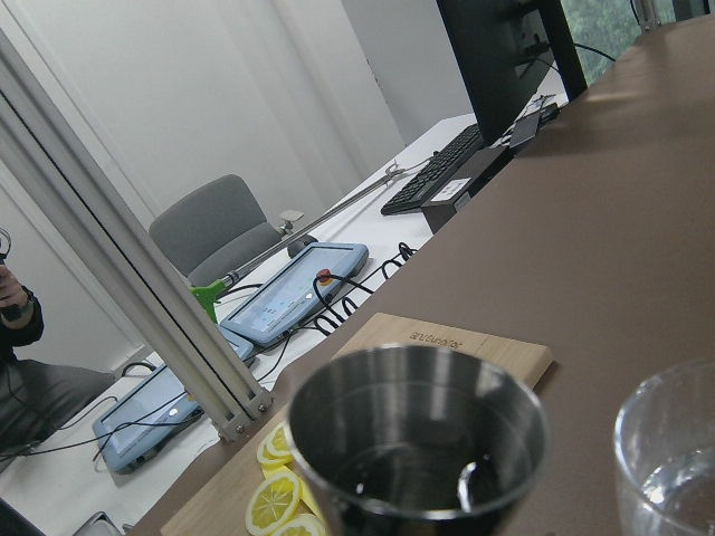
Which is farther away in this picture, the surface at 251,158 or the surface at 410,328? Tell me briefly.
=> It's the surface at 251,158.
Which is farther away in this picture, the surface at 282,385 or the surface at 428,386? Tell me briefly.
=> It's the surface at 282,385.
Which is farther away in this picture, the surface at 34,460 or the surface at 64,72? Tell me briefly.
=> It's the surface at 64,72.
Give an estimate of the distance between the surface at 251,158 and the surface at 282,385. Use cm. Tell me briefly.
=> Looks like 216.7 cm.
